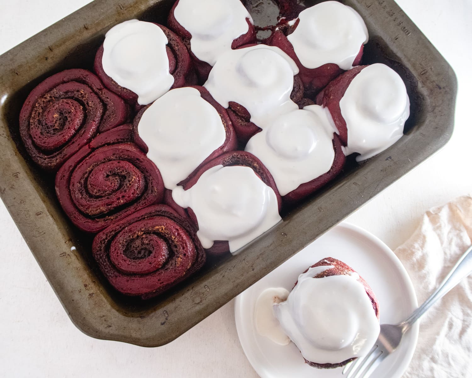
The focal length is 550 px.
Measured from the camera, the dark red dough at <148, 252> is 18 inches away.
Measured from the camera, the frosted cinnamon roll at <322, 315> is 18 inches away.
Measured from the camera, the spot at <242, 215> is 18 inches away.
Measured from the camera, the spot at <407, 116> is 19 inches away.
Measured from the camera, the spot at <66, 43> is 19 inches away.
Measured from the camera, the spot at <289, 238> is 17 inches away.
